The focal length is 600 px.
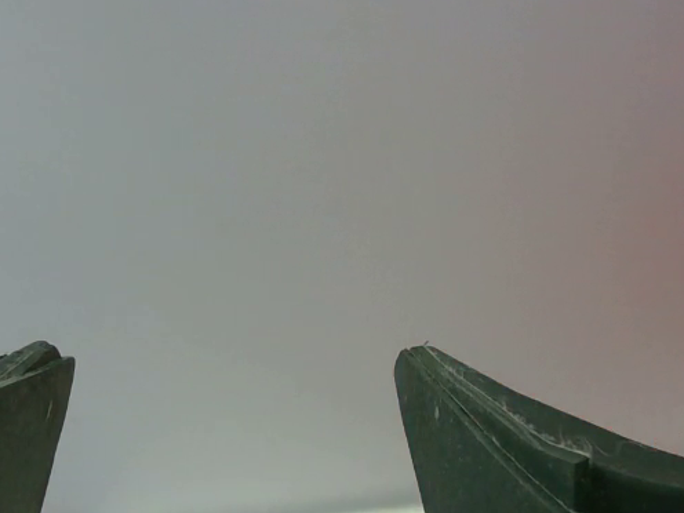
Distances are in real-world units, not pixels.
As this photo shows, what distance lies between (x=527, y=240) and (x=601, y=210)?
0.063 metres

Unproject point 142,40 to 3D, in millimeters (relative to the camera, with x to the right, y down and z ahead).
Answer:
(-174, -189, 509)

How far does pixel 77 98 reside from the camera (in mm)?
542

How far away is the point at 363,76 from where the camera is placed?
1.671ft

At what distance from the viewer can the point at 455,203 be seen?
22.21 inches

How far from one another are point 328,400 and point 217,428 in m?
0.160

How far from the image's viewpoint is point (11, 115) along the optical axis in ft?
1.832

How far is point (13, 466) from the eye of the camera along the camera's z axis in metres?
0.104

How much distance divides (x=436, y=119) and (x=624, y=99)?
5.49 inches

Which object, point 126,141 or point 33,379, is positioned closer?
point 33,379

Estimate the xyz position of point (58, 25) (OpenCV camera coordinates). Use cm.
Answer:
(-25.2, -20.7, 50.7)

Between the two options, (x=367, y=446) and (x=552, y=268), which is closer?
(x=552, y=268)

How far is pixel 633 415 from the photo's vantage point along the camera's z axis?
2.140 feet

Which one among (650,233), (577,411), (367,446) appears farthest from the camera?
(367,446)

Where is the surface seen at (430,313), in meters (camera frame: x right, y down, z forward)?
(0.086, 0.058, 0.623)

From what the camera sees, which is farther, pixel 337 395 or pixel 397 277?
pixel 337 395

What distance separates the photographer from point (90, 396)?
2.461 ft

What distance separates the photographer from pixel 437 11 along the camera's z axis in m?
0.480

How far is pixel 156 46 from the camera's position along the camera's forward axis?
511mm

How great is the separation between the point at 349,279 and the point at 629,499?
0.548 meters

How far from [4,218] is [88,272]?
0.366 ft

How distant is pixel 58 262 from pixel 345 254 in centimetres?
33.0

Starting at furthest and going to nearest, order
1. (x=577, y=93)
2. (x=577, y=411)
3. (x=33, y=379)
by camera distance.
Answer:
(x=577, y=411), (x=577, y=93), (x=33, y=379)
